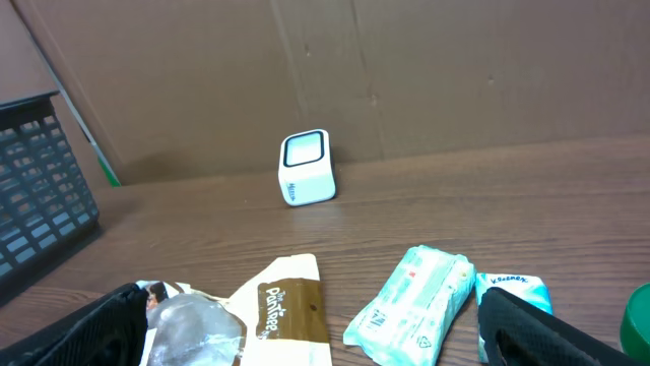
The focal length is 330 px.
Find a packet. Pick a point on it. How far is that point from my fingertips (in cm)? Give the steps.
Where the fingertips would meet: pixel (321, 302), depth ≈ 9.5 cm
Packet: pixel (398, 328), depth ≈ 27.3 cm
Forward = object depth - fingertip depth = 27.3 - 9.5 = 17.8 cm
Right of the fingertips ≈ 6.4 cm
Down from the fingertips ≈ 8.8 cm
Total distance = √(forward² + right² + down²) = √(17.8² + 6.4² + 8.8²) = 20.9 cm
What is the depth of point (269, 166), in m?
0.781
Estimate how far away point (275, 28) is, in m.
0.613
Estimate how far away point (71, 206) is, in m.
0.610
